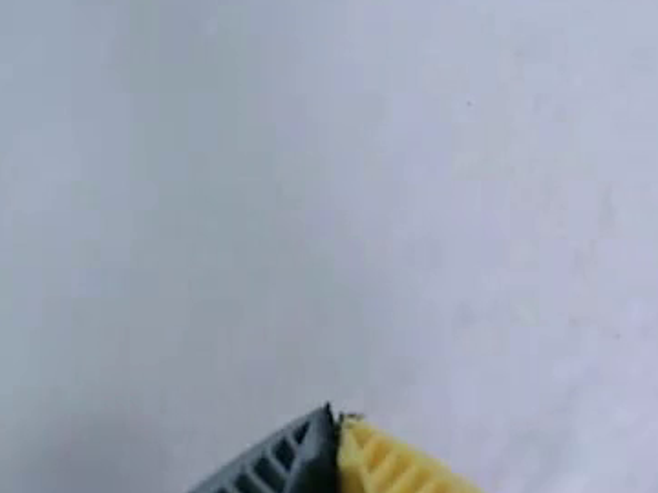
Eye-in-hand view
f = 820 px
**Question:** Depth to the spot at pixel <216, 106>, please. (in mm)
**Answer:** 219

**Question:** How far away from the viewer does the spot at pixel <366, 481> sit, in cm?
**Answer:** 11.3

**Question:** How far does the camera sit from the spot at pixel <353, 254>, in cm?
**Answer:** 19.9

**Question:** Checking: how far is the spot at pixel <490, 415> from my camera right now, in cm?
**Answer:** 18.0

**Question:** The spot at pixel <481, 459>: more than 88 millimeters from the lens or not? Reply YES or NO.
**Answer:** YES.

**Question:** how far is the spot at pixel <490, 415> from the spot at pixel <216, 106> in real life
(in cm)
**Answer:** 10.6

